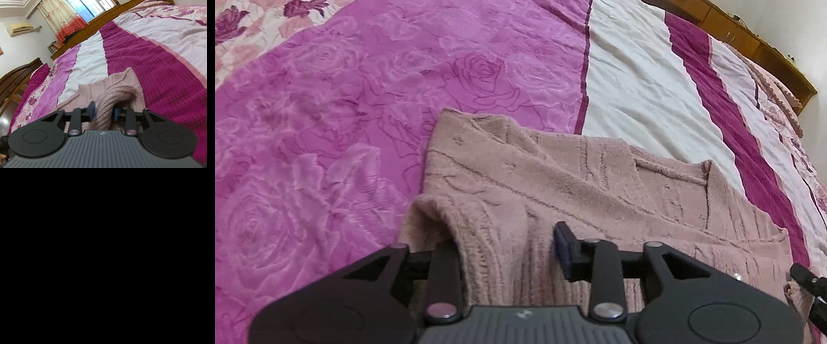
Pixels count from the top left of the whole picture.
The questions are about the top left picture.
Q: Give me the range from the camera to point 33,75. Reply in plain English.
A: I'd estimate 117.8 cm.
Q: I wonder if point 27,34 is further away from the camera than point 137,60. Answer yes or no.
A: yes
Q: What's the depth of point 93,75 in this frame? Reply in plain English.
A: 37.3 cm.
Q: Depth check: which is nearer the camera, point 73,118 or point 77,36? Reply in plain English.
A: Point 73,118 is in front.
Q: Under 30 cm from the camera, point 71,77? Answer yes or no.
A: no
